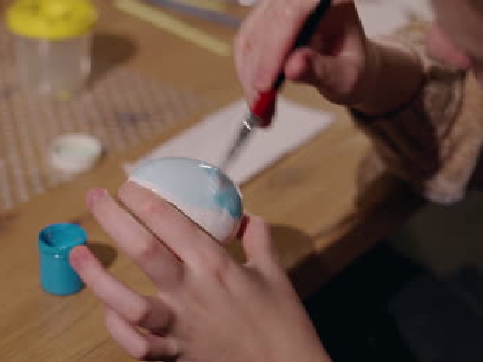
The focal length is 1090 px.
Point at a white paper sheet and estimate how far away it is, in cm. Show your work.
Pixel: (257, 145)
Opposite edges: (125, 164), (332, 121)
Size in pixels = √((332 − 125)² + (164 − 121)²) = 211 px
Physical size ≈ 15.3 cm
Depth = focal length × physical size ÷ size in pixels = 1090 × 15.3 ÷ 211 = 79.0 cm
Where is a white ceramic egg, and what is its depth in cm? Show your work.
Pixel: (195, 192)
Opposite edges: (145, 162), (240, 220)
Size in pixels = √((240 − 145)² + (220 − 162)²) = 111 px
Physical size ≈ 6.1 cm
Depth = focal length × physical size ÷ size in pixels = 1090 × 6.1 ÷ 111 = 59.9 cm
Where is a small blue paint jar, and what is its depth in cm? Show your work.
Pixel: (59, 258)
Opposite edges: (59, 295), (61, 223)
Size in pixels = √((61 − 59)² + (295 − 223)²) = 72 px
Physical size ≈ 4.2 cm
Depth = focal length × physical size ÷ size in pixels = 1090 × 4.2 ÷ 72 = 63.6 cm
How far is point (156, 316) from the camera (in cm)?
56.6
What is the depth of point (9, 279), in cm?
65.8
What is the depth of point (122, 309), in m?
0.565
